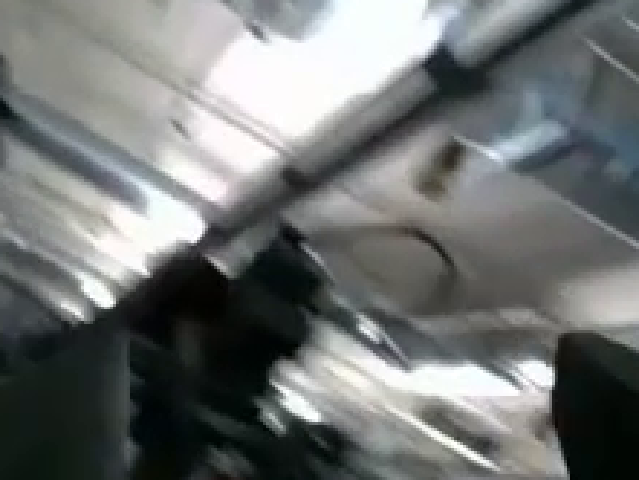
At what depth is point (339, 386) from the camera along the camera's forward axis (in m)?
5.950

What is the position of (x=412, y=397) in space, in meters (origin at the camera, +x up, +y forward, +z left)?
(-0.982, 5.967, -0.568)

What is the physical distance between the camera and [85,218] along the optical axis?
510.6cm

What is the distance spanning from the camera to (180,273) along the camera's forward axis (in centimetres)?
74.0

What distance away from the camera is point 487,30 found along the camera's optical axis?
2215 mm

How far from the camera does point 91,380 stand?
0.290ft

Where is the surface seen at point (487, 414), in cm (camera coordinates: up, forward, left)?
(-108.2, 594.7, -103.1)

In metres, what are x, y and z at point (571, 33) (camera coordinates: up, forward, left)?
(0.444, 2.032, -0.535)

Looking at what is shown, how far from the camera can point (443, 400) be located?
5.964 meters

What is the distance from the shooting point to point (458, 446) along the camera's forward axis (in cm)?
587.9

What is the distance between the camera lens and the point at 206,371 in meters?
0.621

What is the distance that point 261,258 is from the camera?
0.700 metres
